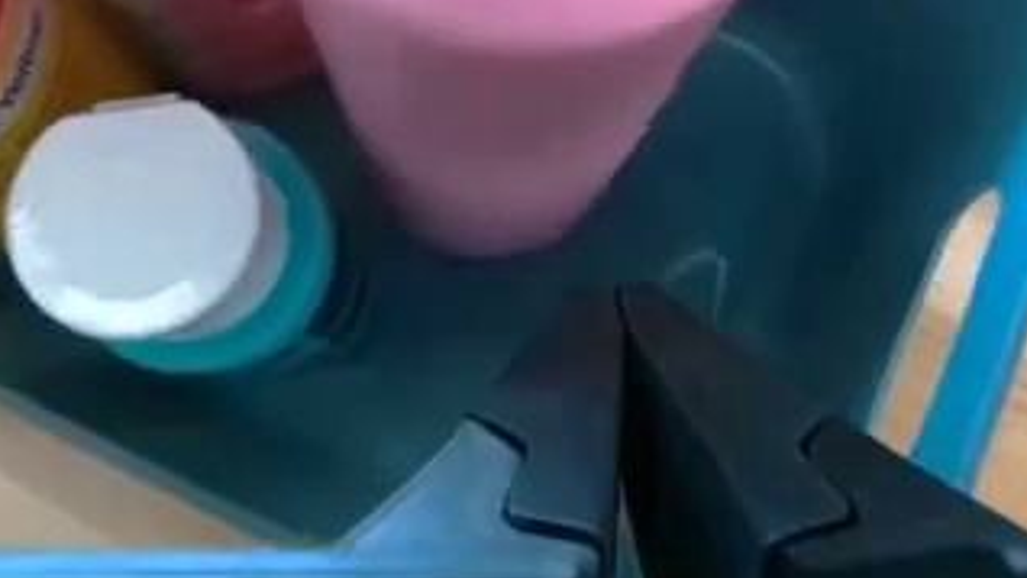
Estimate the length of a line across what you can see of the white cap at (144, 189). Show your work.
True size ~ 2.5 cm
Edge pixels: (141, 102), (150, 338)
Size in pixels = sqrt((150 - 141)**2 + (338 - 102)**2) = 236 px
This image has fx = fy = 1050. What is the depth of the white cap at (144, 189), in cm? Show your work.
Depth = focal length * true size / size in pixels = 1050 * 2.5 / 236 = 11.1 cm
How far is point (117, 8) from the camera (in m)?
0.17
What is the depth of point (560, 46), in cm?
8.3
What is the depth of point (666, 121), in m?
0.22
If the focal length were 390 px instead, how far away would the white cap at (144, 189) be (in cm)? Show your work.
Depth = focal length * true size / size in pixels = 390 * 2.5 / 236 = 4.1 cm
